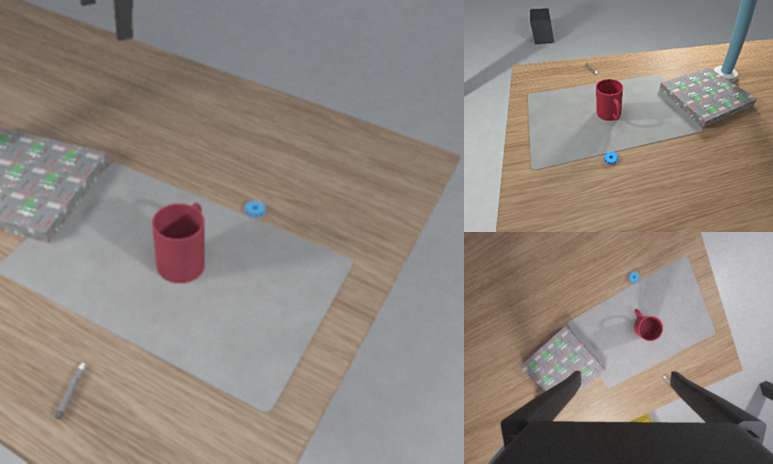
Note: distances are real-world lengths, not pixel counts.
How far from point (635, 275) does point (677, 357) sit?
1.170ft

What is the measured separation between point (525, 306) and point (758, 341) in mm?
2056

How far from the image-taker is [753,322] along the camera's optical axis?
1.399m

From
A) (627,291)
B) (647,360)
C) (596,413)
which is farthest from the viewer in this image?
(596,413)

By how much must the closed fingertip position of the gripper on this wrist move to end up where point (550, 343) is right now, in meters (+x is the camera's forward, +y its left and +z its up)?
(0.341, 0.259, 0.050)

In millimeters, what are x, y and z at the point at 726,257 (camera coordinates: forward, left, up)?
(1254, -990, 835)

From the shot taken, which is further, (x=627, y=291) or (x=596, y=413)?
(x=596, y=413)

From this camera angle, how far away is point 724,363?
57.1 centimetres

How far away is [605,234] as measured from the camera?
0.455m

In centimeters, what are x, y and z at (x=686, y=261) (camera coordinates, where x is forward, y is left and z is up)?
(47.9, -23.8, 30.2)

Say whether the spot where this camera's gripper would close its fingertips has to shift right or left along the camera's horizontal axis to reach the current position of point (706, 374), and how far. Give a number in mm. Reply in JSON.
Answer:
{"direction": "right", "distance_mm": 367}

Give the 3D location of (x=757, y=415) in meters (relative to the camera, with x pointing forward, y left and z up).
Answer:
(1.651, -1.683, -0.814)

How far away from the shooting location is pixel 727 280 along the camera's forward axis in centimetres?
129.9

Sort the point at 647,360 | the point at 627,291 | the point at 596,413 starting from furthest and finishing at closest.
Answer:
the point at 596,413 > the point at 647,360 > the point at 627,291

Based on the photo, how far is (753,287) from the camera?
1.322 meters

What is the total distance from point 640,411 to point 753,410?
188.7 cm

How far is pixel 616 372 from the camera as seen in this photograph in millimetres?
562

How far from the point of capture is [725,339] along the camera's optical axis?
1.801 ft

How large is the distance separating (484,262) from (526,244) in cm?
15.6

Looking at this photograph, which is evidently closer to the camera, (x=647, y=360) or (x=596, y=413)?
(x=647, y=360)

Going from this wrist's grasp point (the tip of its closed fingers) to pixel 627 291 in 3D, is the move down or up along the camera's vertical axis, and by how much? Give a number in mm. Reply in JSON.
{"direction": "up", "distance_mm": 240}

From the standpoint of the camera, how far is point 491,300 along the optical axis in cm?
48.9

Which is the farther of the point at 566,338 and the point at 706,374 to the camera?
the point at 706,374

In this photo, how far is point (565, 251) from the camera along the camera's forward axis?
1.515 ft

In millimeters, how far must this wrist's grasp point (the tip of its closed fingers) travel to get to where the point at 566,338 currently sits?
399

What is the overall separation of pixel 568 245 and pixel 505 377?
55.4 centimetres

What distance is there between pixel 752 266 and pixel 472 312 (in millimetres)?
2048
